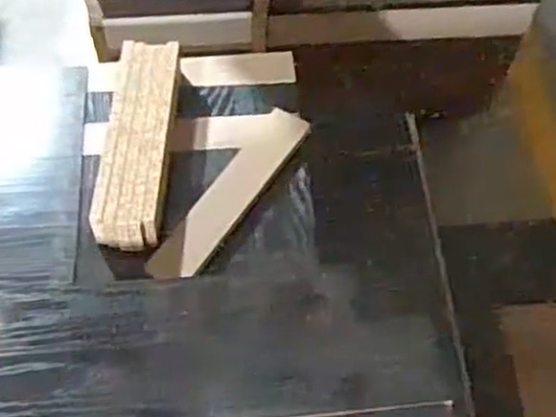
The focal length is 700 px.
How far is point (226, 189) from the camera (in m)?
0.90
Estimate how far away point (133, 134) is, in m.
0.88
